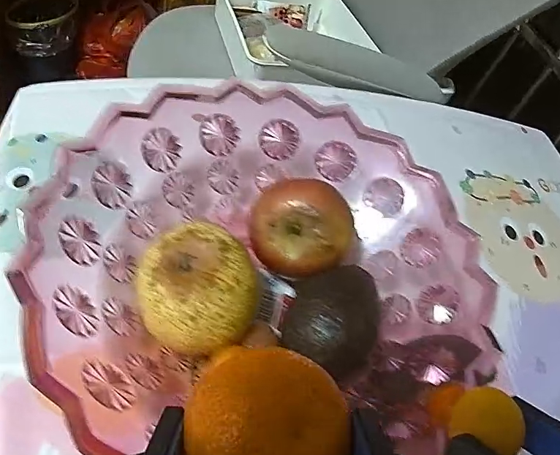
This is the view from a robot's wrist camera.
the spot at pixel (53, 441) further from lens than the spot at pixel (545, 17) no
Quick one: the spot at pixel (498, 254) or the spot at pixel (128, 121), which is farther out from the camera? spot at pixel (498, 254)
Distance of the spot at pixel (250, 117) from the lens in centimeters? 31.3
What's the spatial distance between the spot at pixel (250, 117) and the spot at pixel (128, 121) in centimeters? 8.7
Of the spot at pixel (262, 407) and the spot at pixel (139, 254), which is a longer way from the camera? spot at pixel (139, 254)
